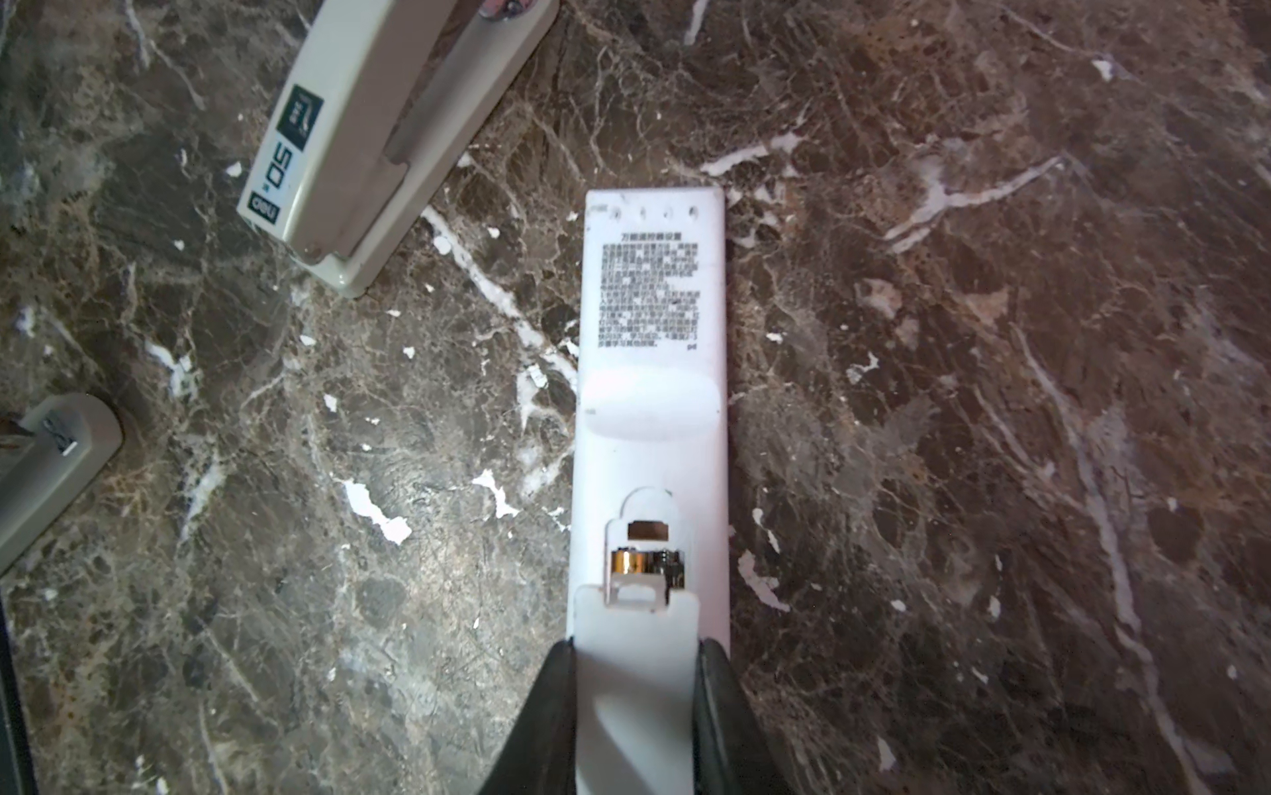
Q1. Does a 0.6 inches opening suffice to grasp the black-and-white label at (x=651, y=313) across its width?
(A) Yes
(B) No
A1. B

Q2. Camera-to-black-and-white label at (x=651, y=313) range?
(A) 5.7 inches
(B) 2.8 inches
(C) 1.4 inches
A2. A

